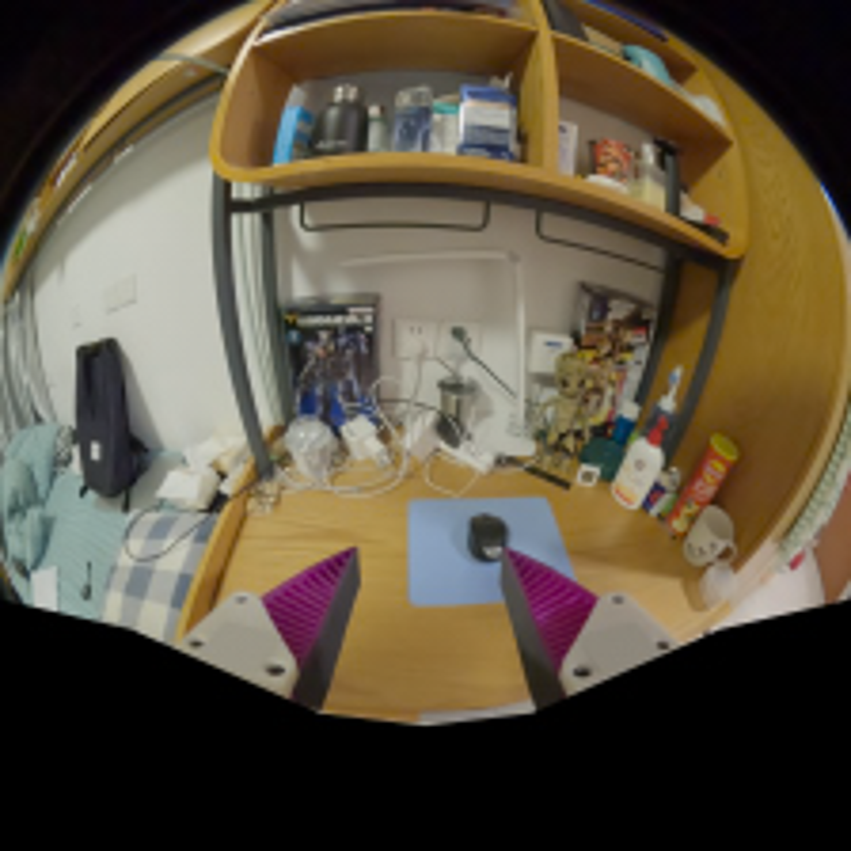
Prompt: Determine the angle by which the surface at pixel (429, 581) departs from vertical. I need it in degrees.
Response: ~89°

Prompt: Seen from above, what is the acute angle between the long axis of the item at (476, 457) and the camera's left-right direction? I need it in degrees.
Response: ~39°

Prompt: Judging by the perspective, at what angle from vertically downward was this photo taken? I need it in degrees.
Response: ~54°

